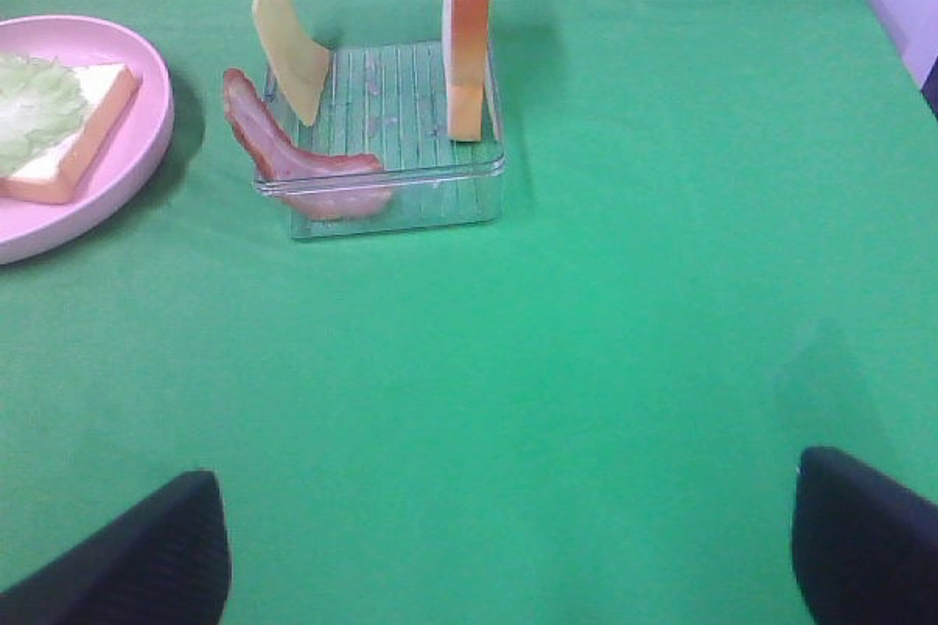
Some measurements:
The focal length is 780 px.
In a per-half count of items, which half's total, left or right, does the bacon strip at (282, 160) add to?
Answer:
left
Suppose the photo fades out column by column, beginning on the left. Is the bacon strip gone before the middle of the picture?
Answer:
yes
